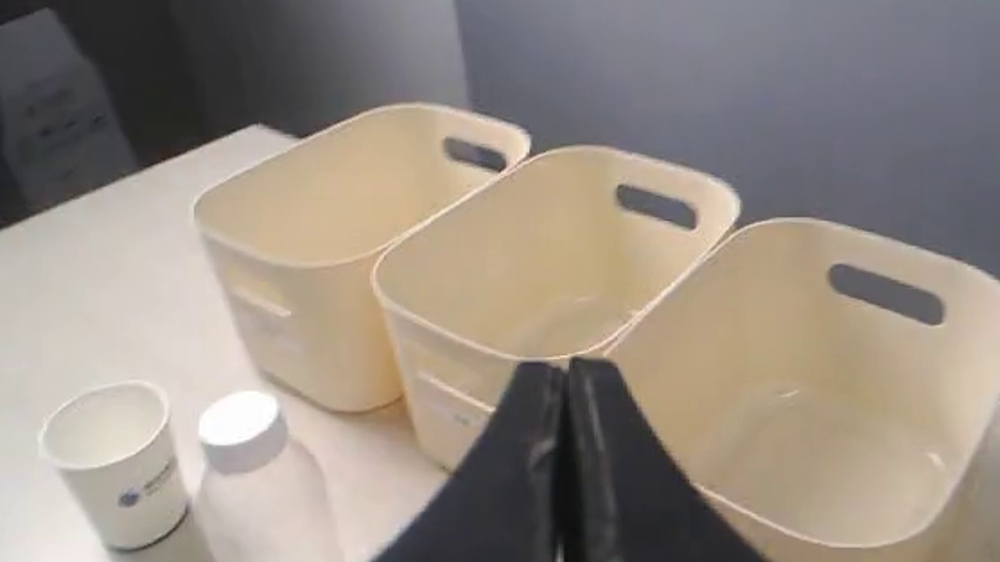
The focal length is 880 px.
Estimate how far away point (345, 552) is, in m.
0.551
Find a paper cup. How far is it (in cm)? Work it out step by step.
Position in the image: (146, 492)
Edge pixels: (96, 388), (129, 548)
Apparent size = sqrt((129 - 96)^2 + (548 - 388)^2) = 163 px
Real size ≈ 10.0 cm
Distance from the camera = focal length * real size / apparent size = 880 * 10.0 / 163 = 54.0 cm
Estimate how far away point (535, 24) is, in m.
1.178
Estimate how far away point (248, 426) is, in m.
0.432
